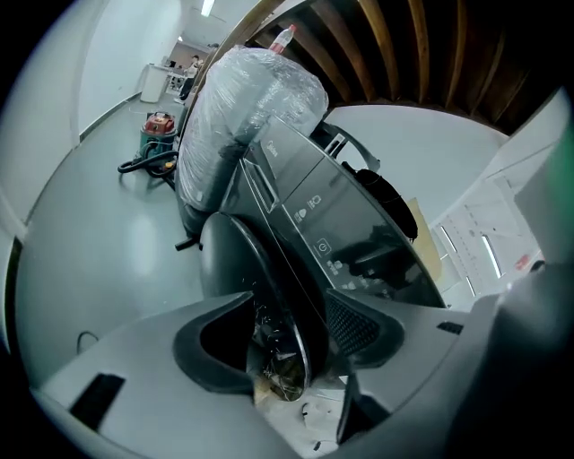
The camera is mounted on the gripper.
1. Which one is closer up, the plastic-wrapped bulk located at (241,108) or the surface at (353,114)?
plastic-wrapped bulk located at (241,108)
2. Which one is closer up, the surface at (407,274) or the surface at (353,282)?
surface at (407,274)
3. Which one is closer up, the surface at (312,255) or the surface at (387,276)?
surface at (387,276)
